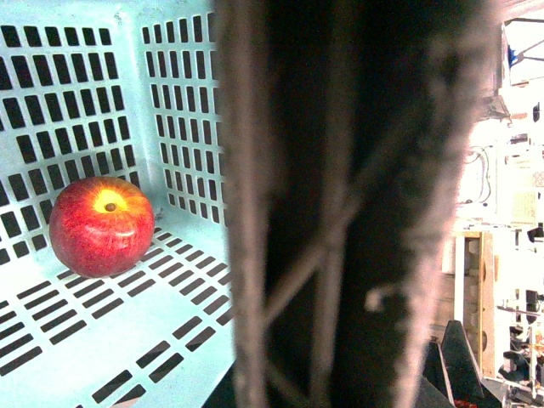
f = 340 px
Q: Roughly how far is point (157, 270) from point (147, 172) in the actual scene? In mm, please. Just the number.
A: 102
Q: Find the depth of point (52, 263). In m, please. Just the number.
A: 0.29
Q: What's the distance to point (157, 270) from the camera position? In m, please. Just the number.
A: 0.28
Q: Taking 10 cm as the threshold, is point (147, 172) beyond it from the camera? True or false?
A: True
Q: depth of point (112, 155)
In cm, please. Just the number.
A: 31
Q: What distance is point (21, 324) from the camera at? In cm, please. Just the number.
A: 25
